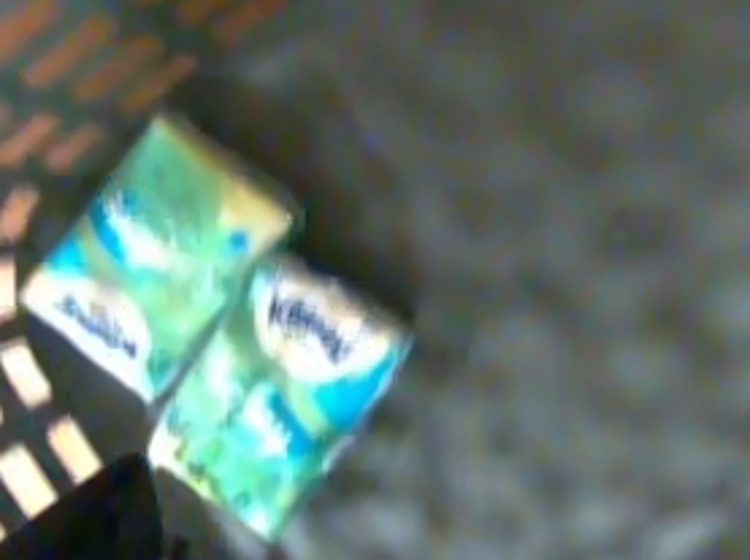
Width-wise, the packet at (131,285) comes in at 50 mm.
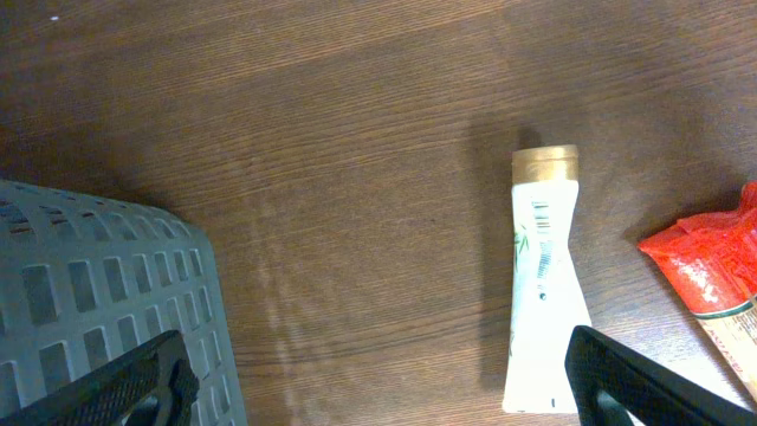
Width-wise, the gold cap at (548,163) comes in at 27 mm.
